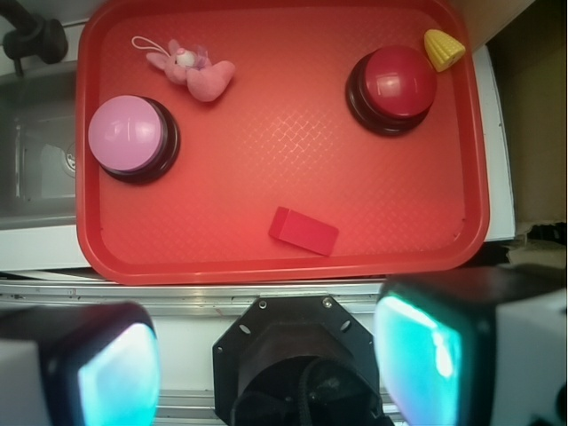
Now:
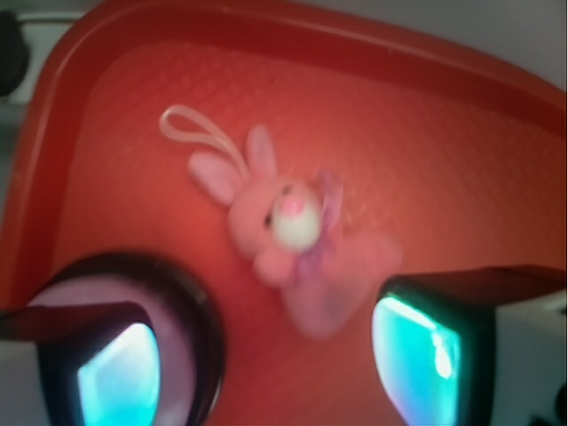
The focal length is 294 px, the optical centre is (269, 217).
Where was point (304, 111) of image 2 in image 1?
[191, 28]
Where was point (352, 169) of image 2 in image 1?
[216, 45]
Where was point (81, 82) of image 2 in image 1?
[96, 41]
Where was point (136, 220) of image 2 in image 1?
[130, 89]
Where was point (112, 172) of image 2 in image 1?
[116, 73]
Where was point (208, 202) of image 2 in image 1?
[158, 74]
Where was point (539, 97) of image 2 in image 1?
out of view
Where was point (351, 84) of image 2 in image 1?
[210, 12]
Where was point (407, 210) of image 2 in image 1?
[245, 56]
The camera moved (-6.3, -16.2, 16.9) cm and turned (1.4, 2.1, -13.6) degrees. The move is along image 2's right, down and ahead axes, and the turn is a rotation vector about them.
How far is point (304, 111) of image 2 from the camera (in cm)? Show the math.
Match in image 1: (191, 28)
Lens distortion: too large to triangulate
Depth by eye: about 14.0 cm
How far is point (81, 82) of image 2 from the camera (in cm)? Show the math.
Match in image 1: (96, 41)
Lens distortion: too large to triangulate
Depth by eye: about 12.9 cm
